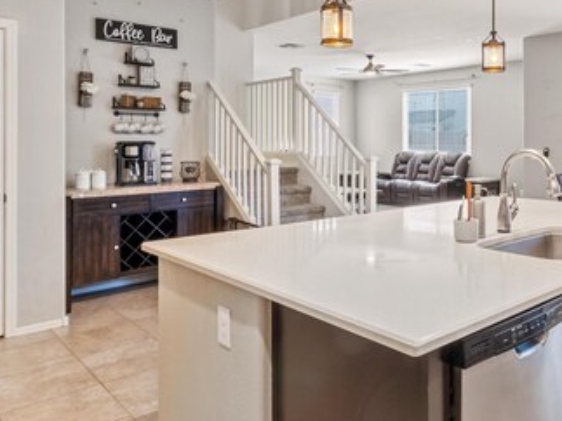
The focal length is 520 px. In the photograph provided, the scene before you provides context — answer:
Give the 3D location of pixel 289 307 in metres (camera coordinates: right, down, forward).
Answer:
(0.03, 0.26, 1.48)

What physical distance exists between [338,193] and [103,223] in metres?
2.20

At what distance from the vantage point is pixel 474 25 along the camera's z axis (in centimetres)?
603

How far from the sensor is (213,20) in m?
5.55

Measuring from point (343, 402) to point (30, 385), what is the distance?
238 centimetres

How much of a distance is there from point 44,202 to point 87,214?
549 millimetres

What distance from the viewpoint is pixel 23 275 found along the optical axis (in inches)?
158

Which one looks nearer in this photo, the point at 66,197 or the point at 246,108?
the point at 66,197

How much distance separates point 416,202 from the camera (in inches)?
363

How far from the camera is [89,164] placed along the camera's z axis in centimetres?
507

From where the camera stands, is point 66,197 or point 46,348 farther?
point 66,197

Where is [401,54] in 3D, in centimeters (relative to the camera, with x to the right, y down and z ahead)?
(200, -259, 832)

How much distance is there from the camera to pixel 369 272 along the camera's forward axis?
1657mm

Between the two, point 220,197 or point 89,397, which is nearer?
point 89,397

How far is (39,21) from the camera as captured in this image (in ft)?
12.6

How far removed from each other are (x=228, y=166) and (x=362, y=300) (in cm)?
412

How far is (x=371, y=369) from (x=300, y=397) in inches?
13.1

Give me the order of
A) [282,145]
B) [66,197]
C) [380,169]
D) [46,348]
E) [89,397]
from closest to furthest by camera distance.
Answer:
[89,397] < [46,348] < [66,197] < [282,145] < [380,169]

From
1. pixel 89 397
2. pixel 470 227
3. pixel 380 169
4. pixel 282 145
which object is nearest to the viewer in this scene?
pixel 470 227

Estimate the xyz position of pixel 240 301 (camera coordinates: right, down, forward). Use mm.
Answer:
(-111, 278, 1725)

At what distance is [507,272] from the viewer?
62.0 inches

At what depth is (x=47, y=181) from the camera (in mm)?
4025

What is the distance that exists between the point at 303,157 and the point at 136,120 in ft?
5.53
